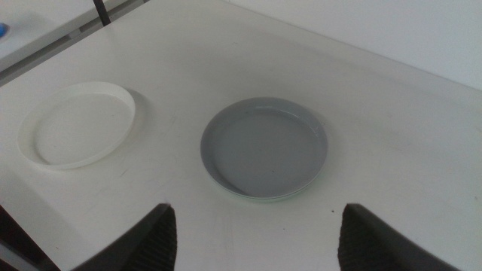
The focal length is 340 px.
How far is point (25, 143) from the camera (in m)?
0.56
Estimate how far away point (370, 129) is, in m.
0.52
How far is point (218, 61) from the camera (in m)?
0.65
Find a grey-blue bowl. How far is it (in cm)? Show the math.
Position in the image: (263, 147)
Opposite edges: (200, 148), (327, 148)
Size in pixels = 327 − 200 = 127 px
True size ≈ 18.5 cm
Distance = focal length × true size / size in pixels = 340 × 18.5 / 127 = 49.5 cm
